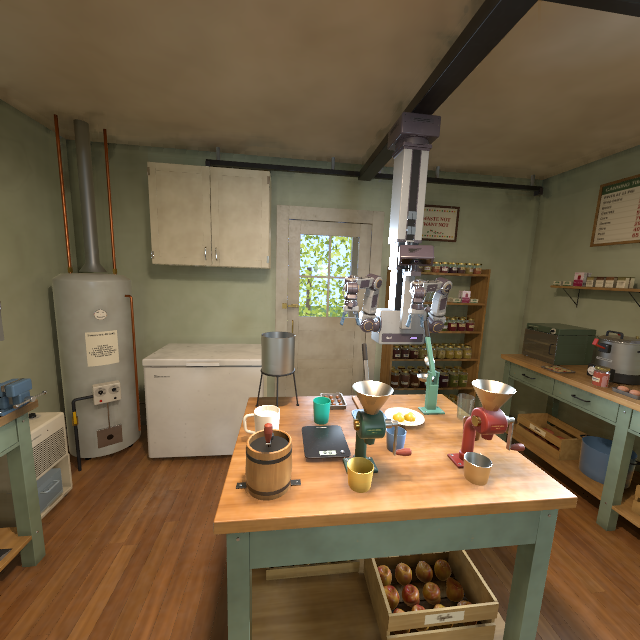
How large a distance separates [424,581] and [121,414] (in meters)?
2.370

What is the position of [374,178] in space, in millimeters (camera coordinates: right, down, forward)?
(505, -1311, 2698)

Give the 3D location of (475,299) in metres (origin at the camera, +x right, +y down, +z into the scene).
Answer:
(1.516, -0.200, 2.838)

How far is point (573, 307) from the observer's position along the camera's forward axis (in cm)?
265.4

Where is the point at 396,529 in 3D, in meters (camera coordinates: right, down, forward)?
(0.232, 0.634, 0.881)

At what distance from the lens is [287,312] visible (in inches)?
113.60

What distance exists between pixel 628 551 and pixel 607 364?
1.098m

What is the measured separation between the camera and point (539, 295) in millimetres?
3009

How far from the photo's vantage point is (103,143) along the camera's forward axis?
2470 millimetres

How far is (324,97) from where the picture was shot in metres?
1.737

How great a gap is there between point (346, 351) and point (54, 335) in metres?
2.521

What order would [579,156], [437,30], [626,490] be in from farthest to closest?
[579,156]
[626,490]
[437,30]

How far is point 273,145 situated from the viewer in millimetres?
2412

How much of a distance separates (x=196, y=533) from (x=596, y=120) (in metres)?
3.568

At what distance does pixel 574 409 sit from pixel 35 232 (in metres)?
4.661

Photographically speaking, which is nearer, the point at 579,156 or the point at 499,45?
the point at 499,45

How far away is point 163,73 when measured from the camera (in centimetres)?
157.5

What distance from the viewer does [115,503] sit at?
189.8cm

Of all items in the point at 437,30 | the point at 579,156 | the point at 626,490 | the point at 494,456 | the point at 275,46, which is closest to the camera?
the point at 494,456

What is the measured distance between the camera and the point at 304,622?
1132mm

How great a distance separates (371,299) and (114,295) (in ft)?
6.399

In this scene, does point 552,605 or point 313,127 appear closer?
point 552,605

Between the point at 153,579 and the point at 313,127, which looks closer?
the point at 153,579
